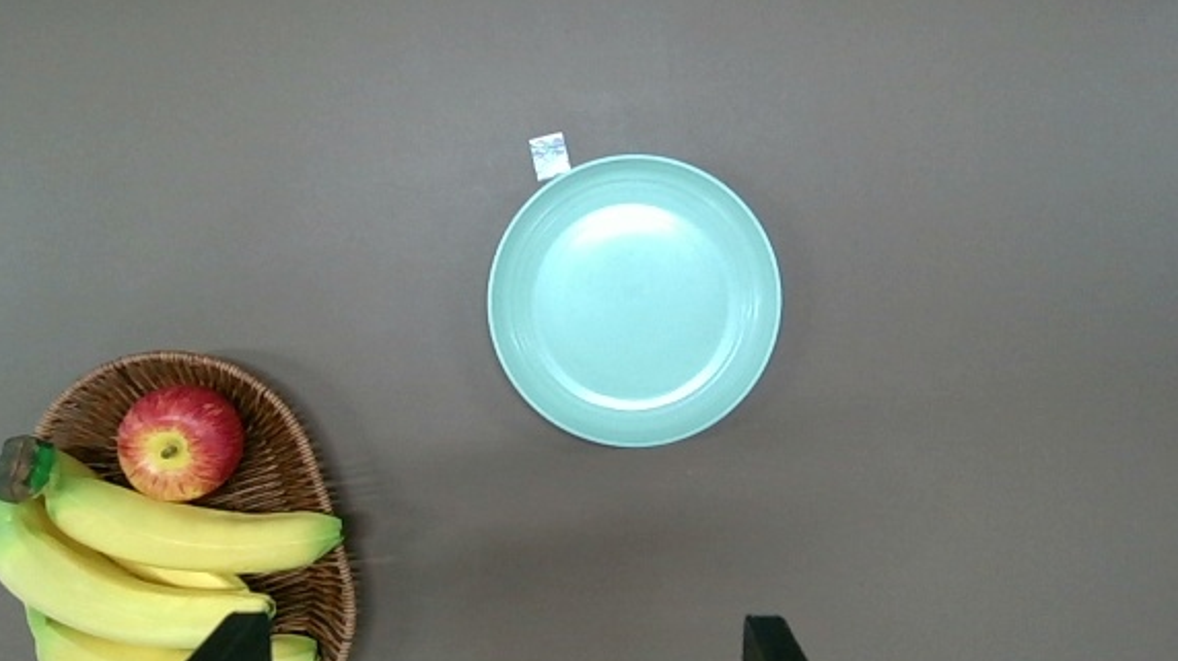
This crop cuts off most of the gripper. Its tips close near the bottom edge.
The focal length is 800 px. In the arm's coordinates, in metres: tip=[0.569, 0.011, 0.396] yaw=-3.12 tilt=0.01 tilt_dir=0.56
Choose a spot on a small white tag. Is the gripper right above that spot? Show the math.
Small white tag: pixel (548, 151)
Spot straight below the gripper: (550, 368)
Error right in the picture ~ 0.001 m
Error up in the picture ~ 0.150 m
Picture right, in the arm's axes = (cos(yaw), sin(yaw)) = (cos(-3.12), sin(-3.12)) = (-1.000, -0.022)
Picture up, in the arm's axes = (-sin(yaw), cos(yaw)) = (0.022, -1.000)
Move = error right * picture right + error up * picture up = 0.001 * (-1.000, -0.022) + 0.150 * (0.022, -1.000) = (0.002, -0.150) m
New position = tip + move = (0.569, 0.011) + (0.002, -0.150) = (0.571, -0.139) m
Distance to move = sqrt(0.002**2 + (-0.150)**2) = 0.150 m
Lined up (within 0.02 m)? 0.150 >= 0.02, so no
